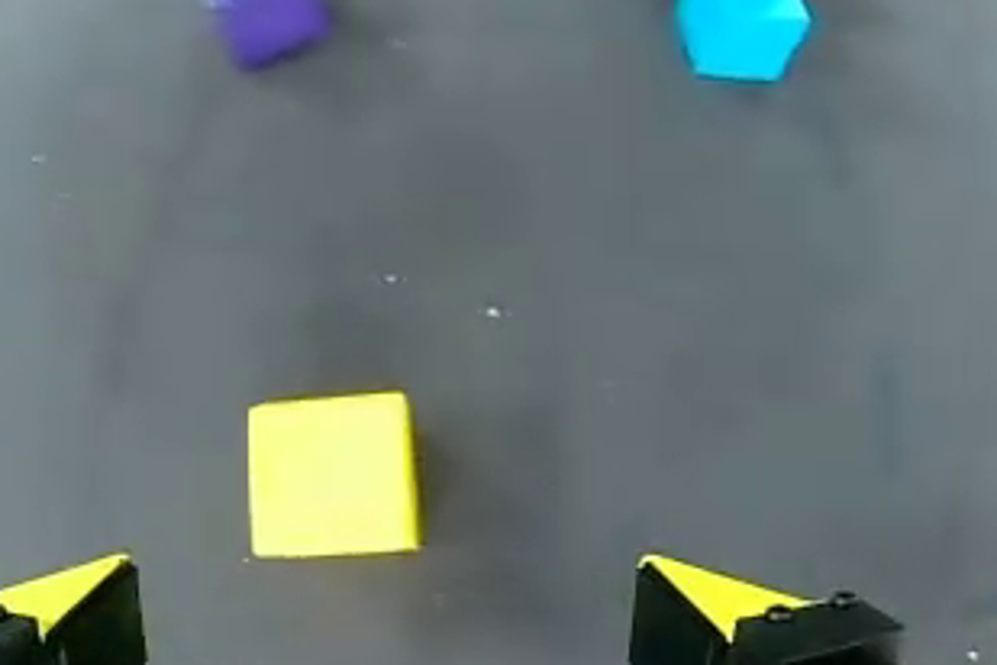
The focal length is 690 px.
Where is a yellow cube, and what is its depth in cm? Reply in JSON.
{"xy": [330, 463], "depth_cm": 12.8}
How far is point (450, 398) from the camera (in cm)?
16.2
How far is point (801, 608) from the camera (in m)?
0.07
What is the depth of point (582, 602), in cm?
14.4
